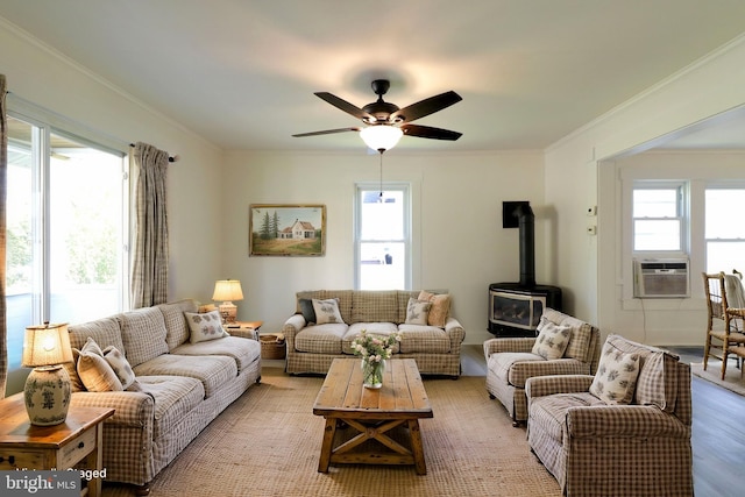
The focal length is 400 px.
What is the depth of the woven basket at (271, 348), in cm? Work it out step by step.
Opposite edges: (260, 347), (286, 347)
Physical size ~ 31.4 cm
Size in pixels = 286 - 260 = 26 px
Depth = focal length * physical size / size in pixels = 400 * 31.4 / 26 = 483.1 cm
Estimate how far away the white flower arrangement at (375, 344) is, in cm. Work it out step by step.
Opposite edges: (350, 345), (397, 349)
Physical size ~ 33.8 cm
Size in pixels = sqrt((397 - 350)**2 + (349 - 345)**2) = 47 px
Depth = focal length * physical size / size in pixels = 400 * 33.8 / 47 = 287.7 cm
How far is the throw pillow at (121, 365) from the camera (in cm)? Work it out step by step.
Opposite edges: (107, 347), (131, 385)
Physical size ~ 29.5 cm
Size in pixels = sqrt((131 - 107)**2 + (385 - 347)**2) = 45 px
Depth = focal length * physical size / size in pixels = 400 * 29.5 / 45 = 262.2 cm
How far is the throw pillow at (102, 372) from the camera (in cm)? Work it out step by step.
Opposite edges: (82, 351), (107, 392)
Physical size ~ 28.8 cm
Size in pixels = sqrt((107 - 82)**2 + (392 - 351)**2) = 48 px
Depth = focal length * physical size / size in pixels = 400 * 28.8 / 48 = 240.0 cm
